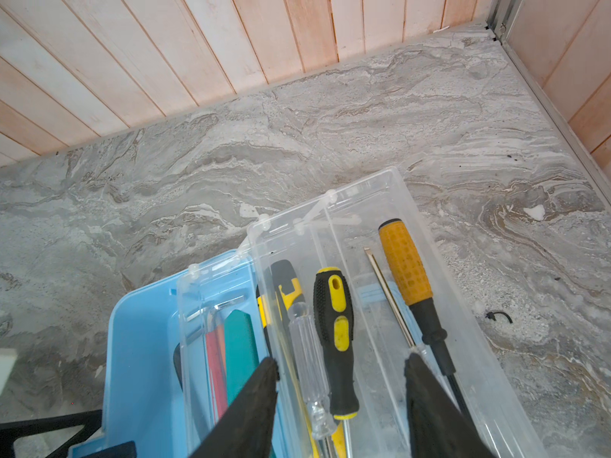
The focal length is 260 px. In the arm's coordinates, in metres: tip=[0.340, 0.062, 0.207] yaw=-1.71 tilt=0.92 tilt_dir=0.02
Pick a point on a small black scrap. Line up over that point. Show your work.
Small black scrap: pixel (491, 315)
Spot straight below the gripper: (354, 363)
Offset right in the picture ≈ 0.126 m
Offset up in the picture ≈ 0.036 m
Picture right, in the arm's axes = (cos(yaw), sin(yaw)) = (cos(-1.71), sin(-1.71)) = (-0.139, -0.990)
Picture up, in the arm's axes = (-sin(yaw), cos(yaw)) = (0.990, -0.139)
Move = offset right × picture right + offset up × picture up = 0.126 × (-0.139, -0.990) + 0.036 × (0.990, -0.139) = (0.018, -0.130) m
New position = tip + move = (0.340, 0.062) + (0.018, -0.130) = (0.358, -0.068) m
Length of the move = √(0.018² + (-0.130)²) = 0.131 m
Lined up already (within 0.02 m)? 0.131 ≥ 0.02, so no
